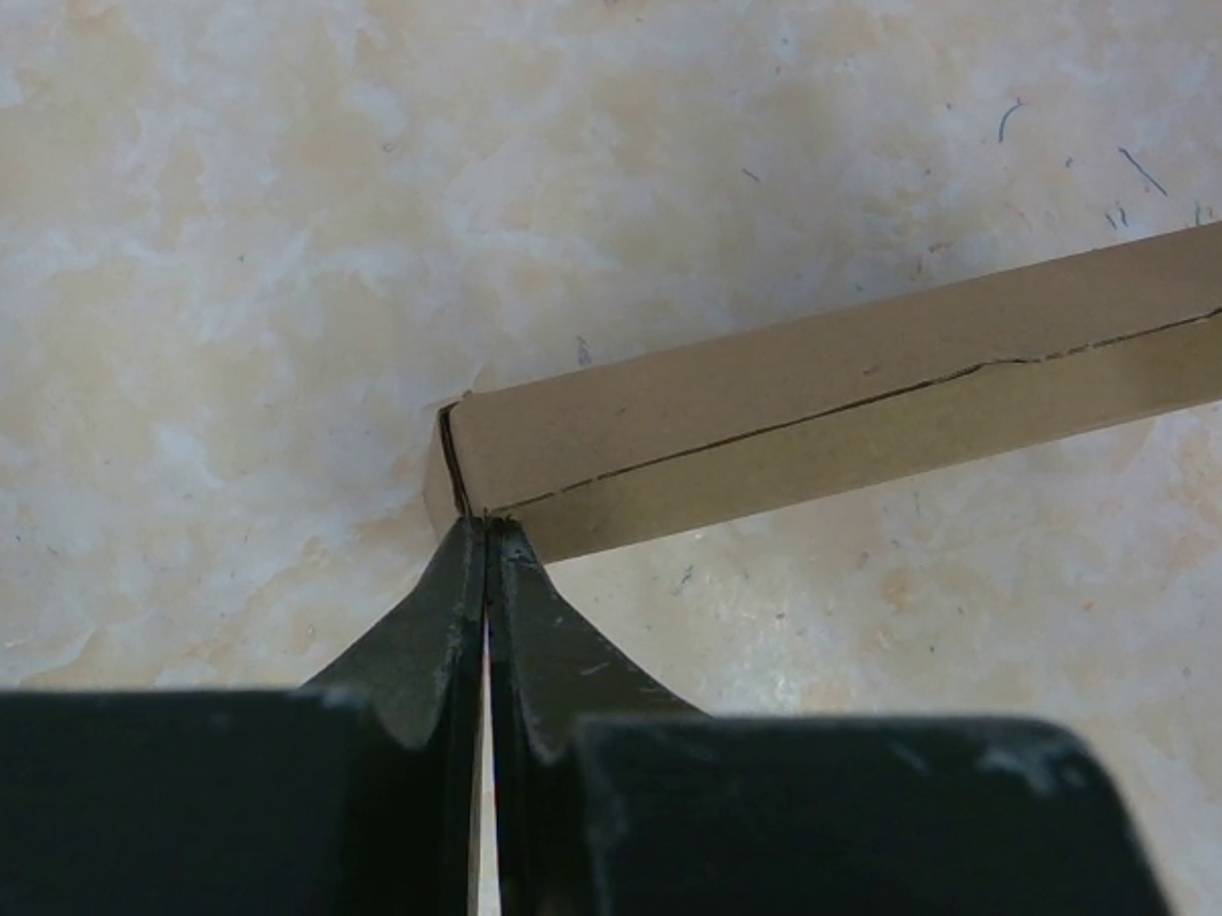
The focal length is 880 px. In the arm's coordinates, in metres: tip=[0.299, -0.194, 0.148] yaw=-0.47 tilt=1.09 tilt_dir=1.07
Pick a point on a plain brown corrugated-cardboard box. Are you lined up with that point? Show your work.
Plain brown corrugated-cardboard box: pixel (673, 440)
Spot straight below the gripper: (458, 580)
Offset right in the image ≈ 0.030 m
Offset up in the image ≈ 0.016 m
Image right, in the arm's axes = (cos(yaw), sin(yaw)) = (cos(-0.47), sin(-0.47)) = (0.892, -0.453)
Image up, in the arm's axes = (-sin(yaw), cos(yaw)) = (0.453, 0.892)
Move = offset right · image right + offset up · image up = 0.030 · (0.892, -0.453) + 0.016 · (0.453, 0.892) = (0.034, 0.001) m
Target = tip + move = (0.299, -0.194) + (0.034, 0.001) = (0.333, -0.193) m
Distance to move = √(0.034² + 0.001²) = 0.034 m
Lined up (within 0.02 m)? 0.034 ≥ 0.02, so no
